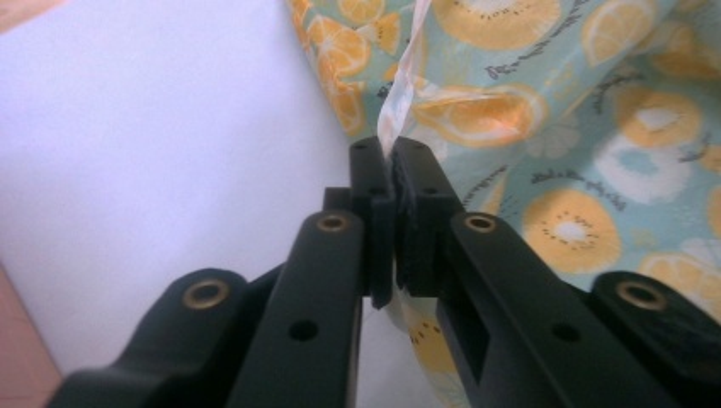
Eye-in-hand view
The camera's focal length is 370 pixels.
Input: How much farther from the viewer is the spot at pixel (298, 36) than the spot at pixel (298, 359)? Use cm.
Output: 19.4 cm
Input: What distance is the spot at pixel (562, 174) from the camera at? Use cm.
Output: 19.0 cm
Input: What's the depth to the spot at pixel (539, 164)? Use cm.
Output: 18.9 cm
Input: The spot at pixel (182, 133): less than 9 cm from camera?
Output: no
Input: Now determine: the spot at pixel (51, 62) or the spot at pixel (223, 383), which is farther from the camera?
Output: the spot at pixel (51, 62)
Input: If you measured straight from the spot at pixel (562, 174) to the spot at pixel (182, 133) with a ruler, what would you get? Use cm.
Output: 21.1 cm
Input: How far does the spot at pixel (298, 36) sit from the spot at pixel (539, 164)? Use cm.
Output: 16.9 cm
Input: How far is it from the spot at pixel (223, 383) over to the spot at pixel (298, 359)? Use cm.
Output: 1.4 cm
